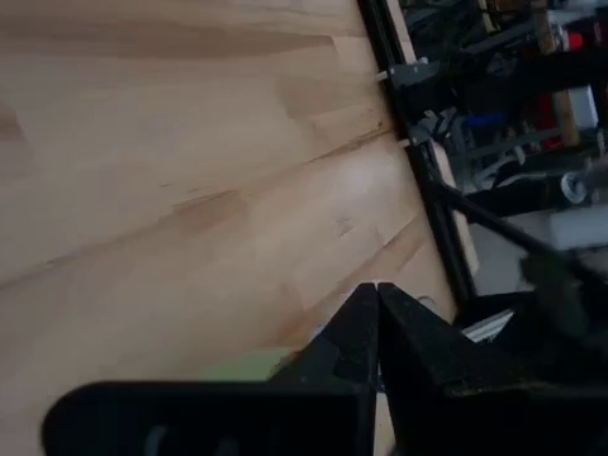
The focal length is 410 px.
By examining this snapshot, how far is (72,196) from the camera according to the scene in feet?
0.85

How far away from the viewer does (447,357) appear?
63mm

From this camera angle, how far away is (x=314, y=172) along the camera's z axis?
0.45m

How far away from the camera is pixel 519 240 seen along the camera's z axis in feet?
1.96

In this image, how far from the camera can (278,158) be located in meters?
0.41

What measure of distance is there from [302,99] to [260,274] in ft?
0.69

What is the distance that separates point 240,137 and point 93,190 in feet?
0.47

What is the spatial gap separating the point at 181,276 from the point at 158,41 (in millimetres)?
182

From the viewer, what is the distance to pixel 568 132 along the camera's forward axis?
218.7cm

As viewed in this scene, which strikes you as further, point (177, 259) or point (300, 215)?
point (300, 215)

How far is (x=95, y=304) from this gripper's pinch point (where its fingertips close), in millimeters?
210

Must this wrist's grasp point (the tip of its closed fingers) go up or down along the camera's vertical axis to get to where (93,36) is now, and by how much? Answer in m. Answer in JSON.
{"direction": "up", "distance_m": 0.149}

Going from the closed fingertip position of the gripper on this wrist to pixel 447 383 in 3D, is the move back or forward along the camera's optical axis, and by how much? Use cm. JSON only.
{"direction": "back", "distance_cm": 5.2}

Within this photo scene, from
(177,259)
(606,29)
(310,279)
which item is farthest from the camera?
(606,29)

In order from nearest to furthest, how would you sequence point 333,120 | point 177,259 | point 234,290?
point 177,259 < point 234,290 < point 333,120

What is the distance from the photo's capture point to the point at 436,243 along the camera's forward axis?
0.69 m

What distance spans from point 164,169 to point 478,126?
299.2 cm

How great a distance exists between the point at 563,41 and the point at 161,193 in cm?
270.9

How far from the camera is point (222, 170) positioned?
353 millimetres

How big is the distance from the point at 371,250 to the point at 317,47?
0.854 ft

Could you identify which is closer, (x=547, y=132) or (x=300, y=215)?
(x=300, y=215)

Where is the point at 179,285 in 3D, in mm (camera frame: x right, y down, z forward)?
(-89, 41, 303)

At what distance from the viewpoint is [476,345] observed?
0.07 metres

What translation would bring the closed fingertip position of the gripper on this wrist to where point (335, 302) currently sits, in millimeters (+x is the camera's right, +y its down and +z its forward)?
(13, 60, 332)

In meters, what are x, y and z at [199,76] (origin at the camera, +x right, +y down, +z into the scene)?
(-0.086, -0.126, 0.352)

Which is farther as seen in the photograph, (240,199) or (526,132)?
(526,132)

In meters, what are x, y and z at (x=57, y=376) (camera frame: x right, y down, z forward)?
(-0.134, 0.082, 0.235)
